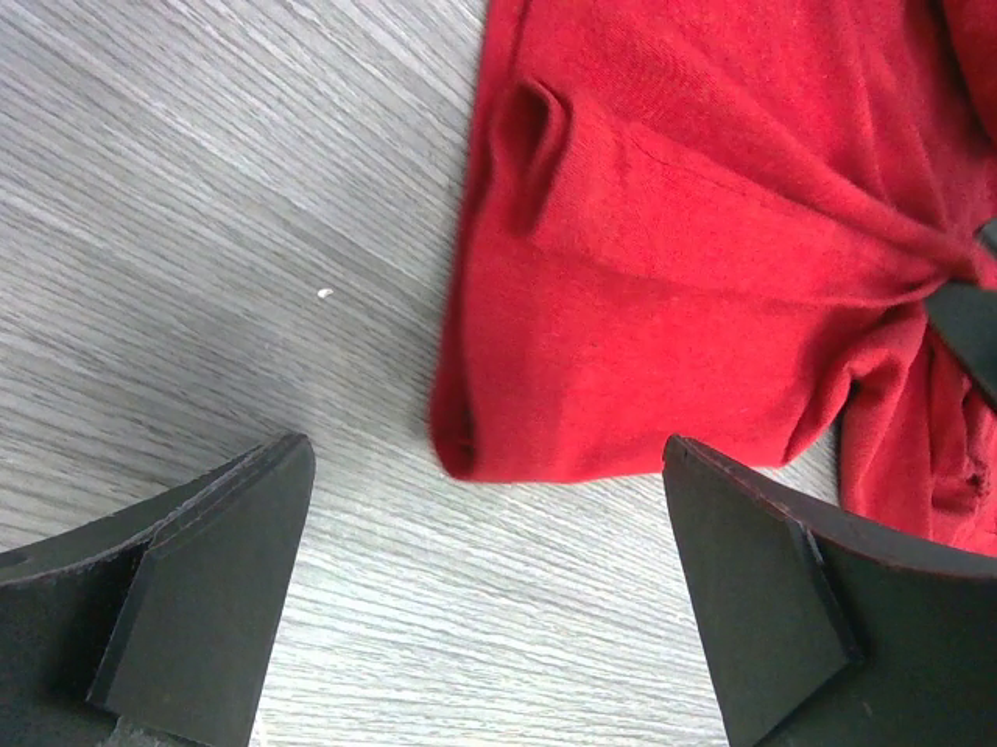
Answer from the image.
(1) What is the remaining forward travel for the fingers to reach the red fabric at (722, 198)?
1. 4.0 in
2. 1.2 in
3. 2.2 in
4. 0.7 in
Solution: 1. 4.0 in
(2) Check whether the red fabric at (722, 198) lies right of the TCP.
1. No
2. Yes
Solution: 2. Yes
